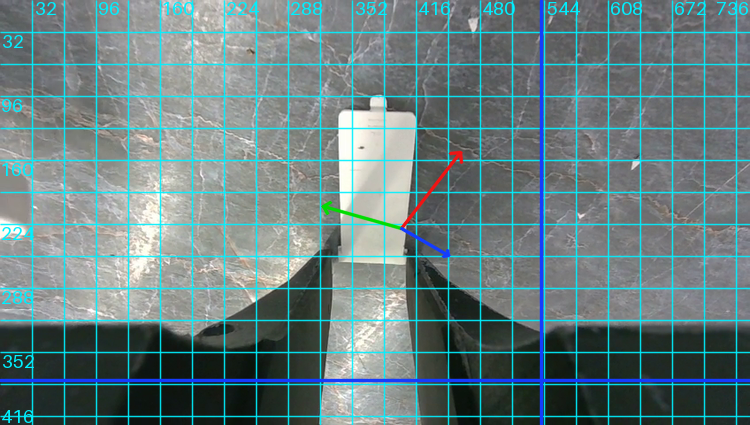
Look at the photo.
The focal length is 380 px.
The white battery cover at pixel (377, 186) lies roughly 3.1 cm from the fingertips.
